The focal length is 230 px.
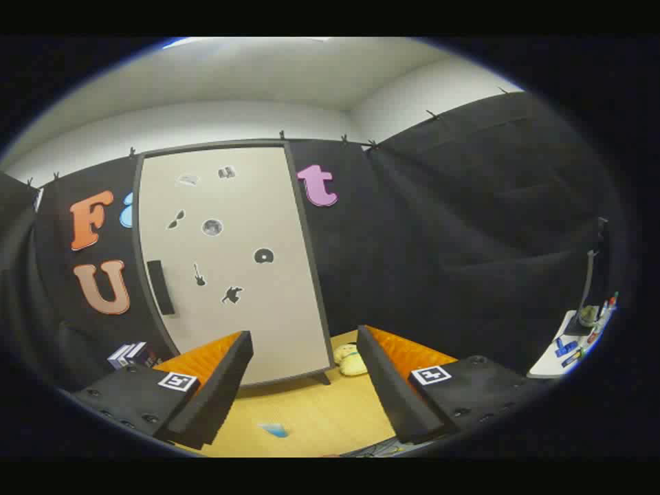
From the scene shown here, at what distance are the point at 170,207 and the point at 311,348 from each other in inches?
20.18

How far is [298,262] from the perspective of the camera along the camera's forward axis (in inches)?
20.13

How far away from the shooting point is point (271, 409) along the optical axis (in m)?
0.480

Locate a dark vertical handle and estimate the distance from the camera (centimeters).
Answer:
[160, 287], 35.6 centimeters

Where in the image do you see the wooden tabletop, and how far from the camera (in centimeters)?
(309, 413), 47.2 centimeters

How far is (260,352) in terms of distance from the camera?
458 millimetres

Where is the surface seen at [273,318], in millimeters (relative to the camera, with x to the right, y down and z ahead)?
(-126, 186, 476)

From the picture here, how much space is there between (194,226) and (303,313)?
0.338 metres

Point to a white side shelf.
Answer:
(550, 363)

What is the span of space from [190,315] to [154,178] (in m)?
0.375

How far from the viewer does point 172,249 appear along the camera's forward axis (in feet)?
1.285

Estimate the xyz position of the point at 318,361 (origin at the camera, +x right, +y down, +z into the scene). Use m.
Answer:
(-0.021, 0.341, 0.522)

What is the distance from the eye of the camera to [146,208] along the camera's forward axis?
1.215ft

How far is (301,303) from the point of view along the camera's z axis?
1.663 feet

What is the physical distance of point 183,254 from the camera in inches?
15.87

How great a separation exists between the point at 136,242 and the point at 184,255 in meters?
0.124

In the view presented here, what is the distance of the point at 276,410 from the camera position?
475 mm

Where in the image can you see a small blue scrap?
(274, 430)
